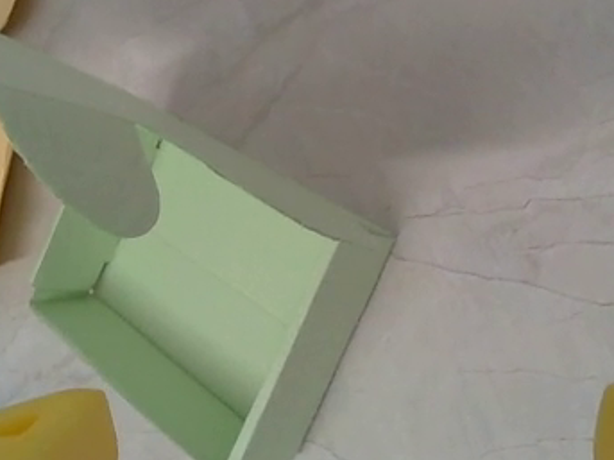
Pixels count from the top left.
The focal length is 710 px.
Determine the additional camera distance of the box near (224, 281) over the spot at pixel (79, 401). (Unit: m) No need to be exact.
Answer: About 0.24 metres.
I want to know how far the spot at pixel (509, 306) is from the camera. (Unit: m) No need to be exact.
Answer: About 0.25 metres.
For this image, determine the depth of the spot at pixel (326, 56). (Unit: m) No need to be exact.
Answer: About 0.31 metres.
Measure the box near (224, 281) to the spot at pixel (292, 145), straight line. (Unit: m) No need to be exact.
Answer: About 0.07 metres.
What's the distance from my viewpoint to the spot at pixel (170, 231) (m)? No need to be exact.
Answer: About 0.35 metres.
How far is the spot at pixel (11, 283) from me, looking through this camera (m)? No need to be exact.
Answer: About 0.42 metres.
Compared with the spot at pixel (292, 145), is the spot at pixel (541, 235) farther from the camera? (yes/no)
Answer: No.
